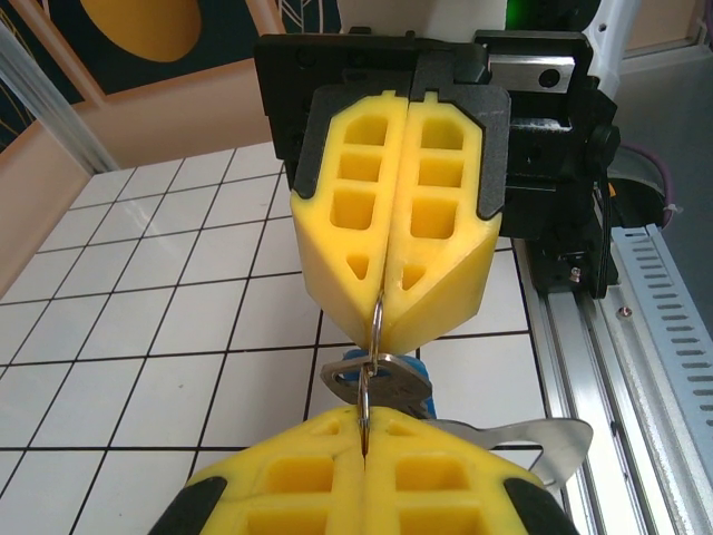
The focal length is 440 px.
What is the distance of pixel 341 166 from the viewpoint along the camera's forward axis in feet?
0.368

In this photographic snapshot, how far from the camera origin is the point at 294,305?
477 mm

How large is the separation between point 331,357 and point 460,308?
1.057ft

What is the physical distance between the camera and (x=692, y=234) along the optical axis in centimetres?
40.6

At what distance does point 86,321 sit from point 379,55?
21.94 inches

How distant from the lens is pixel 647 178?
460 mm

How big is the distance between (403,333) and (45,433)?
507mm

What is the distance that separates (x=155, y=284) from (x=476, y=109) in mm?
533

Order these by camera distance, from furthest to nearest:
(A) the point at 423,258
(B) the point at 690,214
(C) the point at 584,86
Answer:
1. (B) the point at 690,214
2. (C) the point at 584,86
3. (A) the point at 423,258

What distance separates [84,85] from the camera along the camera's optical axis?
746mm

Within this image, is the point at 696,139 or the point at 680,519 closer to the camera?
the point at 680,519

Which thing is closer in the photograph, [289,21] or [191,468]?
[191,468]

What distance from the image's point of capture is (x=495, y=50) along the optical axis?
5.25 inches

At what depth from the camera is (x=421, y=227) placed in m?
0.109

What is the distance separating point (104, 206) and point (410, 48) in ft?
2.429

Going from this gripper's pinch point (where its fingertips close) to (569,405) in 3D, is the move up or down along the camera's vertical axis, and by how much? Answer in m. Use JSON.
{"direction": "down", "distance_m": 0.071}

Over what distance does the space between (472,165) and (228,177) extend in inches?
24.71

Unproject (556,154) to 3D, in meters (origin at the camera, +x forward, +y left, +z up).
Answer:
(0.143, -0.066, 0.038)

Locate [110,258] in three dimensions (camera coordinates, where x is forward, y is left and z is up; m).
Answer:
(0.624, 0.347, 0.017)

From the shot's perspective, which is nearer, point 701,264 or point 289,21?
point 701,264

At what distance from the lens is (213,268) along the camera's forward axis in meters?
0.552

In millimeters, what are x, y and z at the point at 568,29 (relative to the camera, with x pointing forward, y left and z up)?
(227, -112, 125)

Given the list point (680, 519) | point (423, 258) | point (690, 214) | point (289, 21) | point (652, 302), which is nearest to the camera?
point (423, 258)

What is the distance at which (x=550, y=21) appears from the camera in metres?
0.218

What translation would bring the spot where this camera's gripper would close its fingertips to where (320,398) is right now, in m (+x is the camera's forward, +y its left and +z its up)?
(0.303, 0.032, -0.081)

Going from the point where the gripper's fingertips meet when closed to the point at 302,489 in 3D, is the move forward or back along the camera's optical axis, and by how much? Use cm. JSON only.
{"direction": "back", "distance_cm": 2.0}

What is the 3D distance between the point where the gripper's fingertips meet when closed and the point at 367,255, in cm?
3.8
